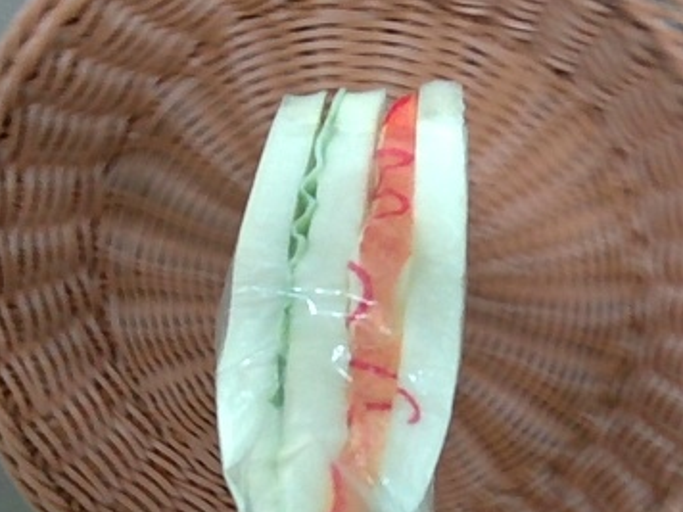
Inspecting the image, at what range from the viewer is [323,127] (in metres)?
0.166

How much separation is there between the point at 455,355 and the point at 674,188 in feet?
0.516

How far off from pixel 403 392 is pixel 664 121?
0.163 meters

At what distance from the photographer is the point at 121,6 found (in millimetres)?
254

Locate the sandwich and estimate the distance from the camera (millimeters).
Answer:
(350,344), 139 millimeters

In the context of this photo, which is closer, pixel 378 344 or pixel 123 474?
pixel 378 344

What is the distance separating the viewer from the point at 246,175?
29.3cm

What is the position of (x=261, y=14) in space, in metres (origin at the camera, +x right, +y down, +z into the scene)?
(-0.029, -0.088, 0.279)

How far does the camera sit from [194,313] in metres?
0.306

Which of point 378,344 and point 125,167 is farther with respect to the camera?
point 125,167

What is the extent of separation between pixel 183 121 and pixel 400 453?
198mm

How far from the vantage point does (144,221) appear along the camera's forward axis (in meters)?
0.303

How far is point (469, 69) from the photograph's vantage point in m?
0.274

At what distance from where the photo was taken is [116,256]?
1.006ft

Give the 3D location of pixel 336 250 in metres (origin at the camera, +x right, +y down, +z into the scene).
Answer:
(-0.001, -0.001, 0.148)

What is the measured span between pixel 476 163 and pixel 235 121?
9.4cm

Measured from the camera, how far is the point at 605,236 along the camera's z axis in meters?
0.279

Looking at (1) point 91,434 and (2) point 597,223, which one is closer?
(2) point 597,223
